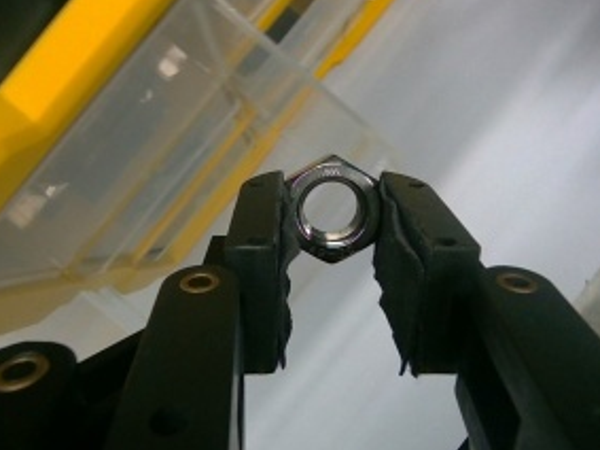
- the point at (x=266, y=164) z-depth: 42.4 cm
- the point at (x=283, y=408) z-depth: 41.9 cm
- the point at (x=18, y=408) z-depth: 5.5 cm
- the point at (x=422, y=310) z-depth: 8.4 cm
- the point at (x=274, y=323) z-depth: 8.8 cm
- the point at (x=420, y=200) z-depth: 9.9 cm
